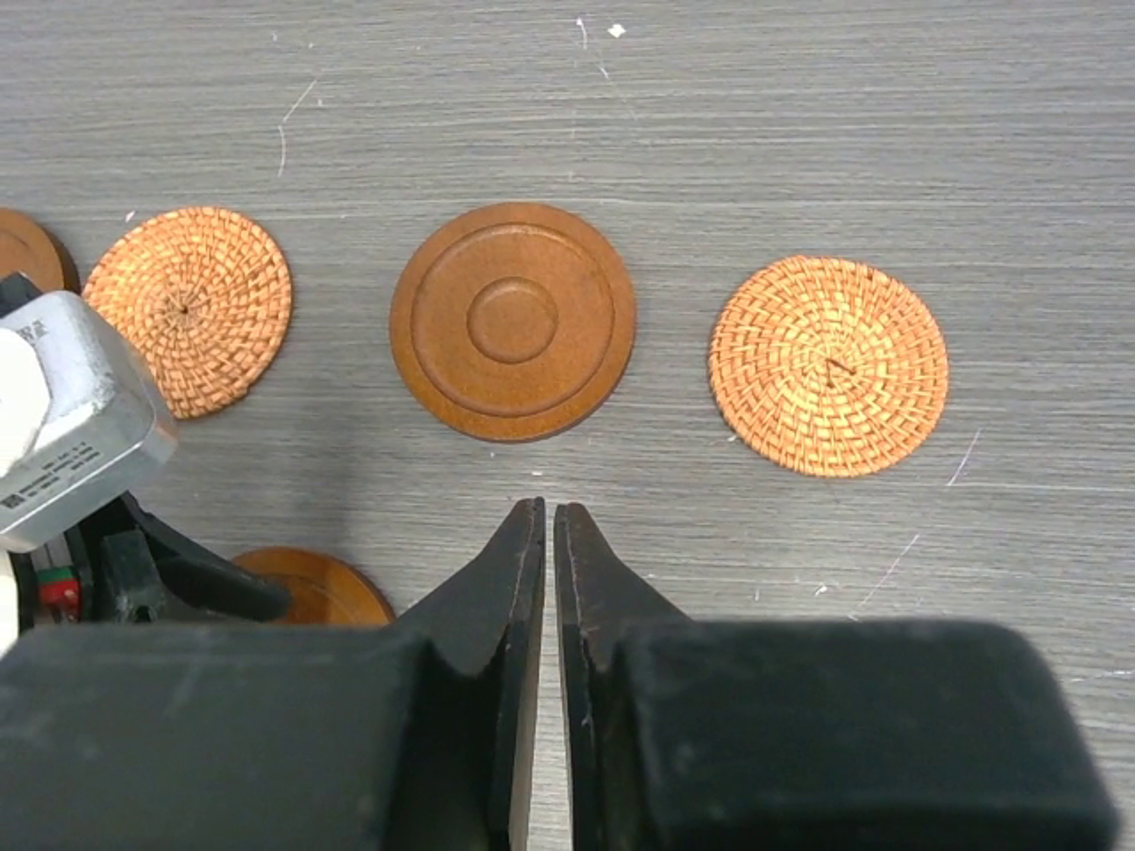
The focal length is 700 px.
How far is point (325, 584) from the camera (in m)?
0.290
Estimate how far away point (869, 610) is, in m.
0.278
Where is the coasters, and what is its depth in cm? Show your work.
Pixel: (511, 320)
Edge pixels: (391, 321), (634, 321)
Apparent size = 634 - 391 = 243 px
Physical size: about 10.8 cm
Distance = focal length * physical size / apparent size = 700 * 10.8 / 243 = 31.1 cm
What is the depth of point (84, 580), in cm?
17.2
